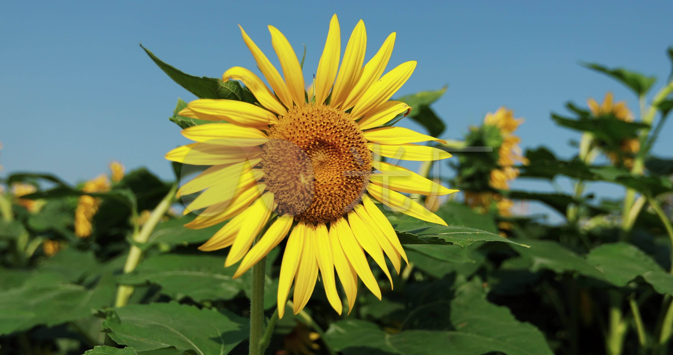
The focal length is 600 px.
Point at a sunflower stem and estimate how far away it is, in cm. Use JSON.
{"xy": [141, 240], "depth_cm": 82.1}
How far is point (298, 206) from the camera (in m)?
0.432
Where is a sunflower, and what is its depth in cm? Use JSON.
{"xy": [309, 166], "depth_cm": 44.3}
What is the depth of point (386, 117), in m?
0.457
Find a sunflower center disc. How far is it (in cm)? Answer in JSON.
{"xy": [316, 163], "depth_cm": 44.7}
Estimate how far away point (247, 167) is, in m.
0.425
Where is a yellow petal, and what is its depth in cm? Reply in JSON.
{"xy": [290, 265], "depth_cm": 41.7}
